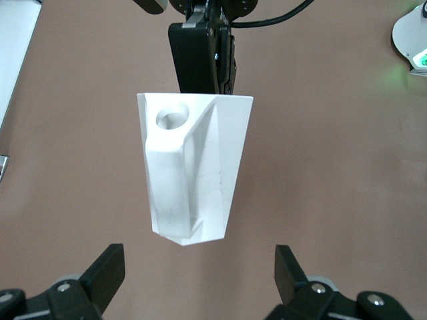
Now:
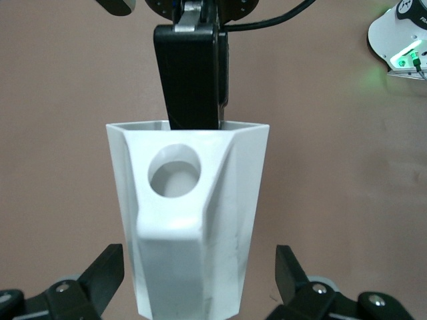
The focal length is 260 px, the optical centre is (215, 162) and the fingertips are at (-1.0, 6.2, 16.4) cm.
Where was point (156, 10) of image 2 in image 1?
[179, 10]
